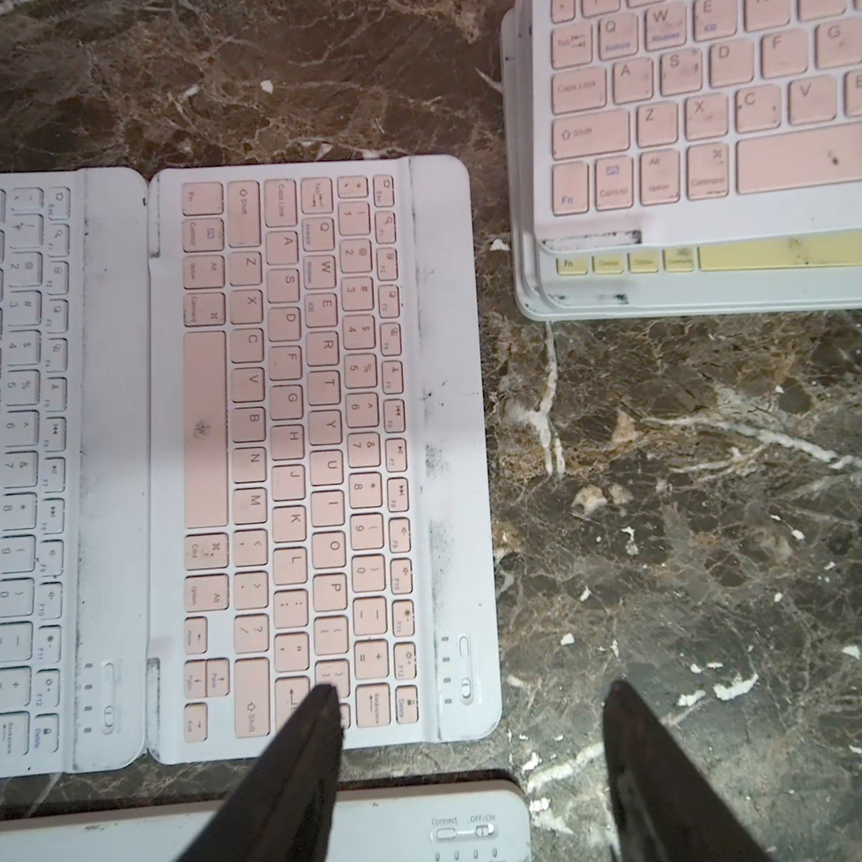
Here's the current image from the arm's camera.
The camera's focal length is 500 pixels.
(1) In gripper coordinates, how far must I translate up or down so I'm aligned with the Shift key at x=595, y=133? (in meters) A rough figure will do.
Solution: Up 0.10 m.
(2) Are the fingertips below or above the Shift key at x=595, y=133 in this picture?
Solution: Below.
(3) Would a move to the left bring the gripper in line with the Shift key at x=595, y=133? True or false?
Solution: False.
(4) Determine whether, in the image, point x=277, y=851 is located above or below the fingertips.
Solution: Below.
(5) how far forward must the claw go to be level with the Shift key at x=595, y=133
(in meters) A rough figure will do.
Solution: ~0.16 m.
